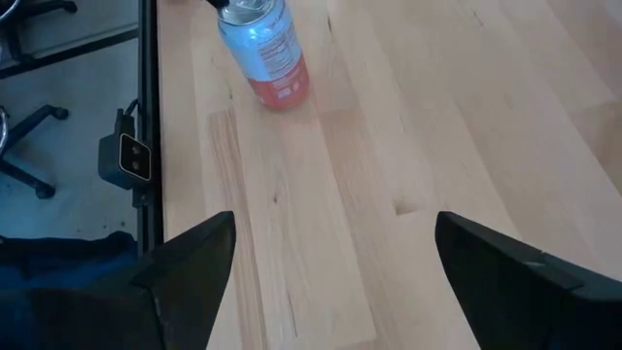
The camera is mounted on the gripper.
[INFO] the red aluminium cola can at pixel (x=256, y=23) lateral side vs the fingertips: left
[INFO] fingers-to-red aluminium cola can vertical offset, gripper frame: up by 0.08 meters
[INFO] the red aluminium cola can forward separation from the fingertips along the tool axis: 0.19 meters
